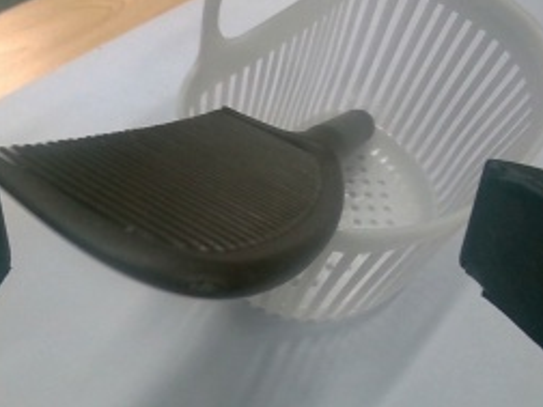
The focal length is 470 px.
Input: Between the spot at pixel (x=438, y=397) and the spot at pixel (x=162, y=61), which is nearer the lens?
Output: spot at pixel (x=438, y=397)
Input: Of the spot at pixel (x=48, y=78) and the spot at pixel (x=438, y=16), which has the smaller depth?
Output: spot at pixel (x=438, y=16)
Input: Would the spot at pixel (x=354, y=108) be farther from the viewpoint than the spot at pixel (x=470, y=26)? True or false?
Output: true
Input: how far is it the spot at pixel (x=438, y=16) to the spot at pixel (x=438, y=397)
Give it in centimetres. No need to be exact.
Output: 16
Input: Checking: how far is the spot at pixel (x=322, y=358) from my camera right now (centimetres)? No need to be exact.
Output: 20
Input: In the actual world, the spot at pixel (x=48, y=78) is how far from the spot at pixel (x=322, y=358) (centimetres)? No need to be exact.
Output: 22
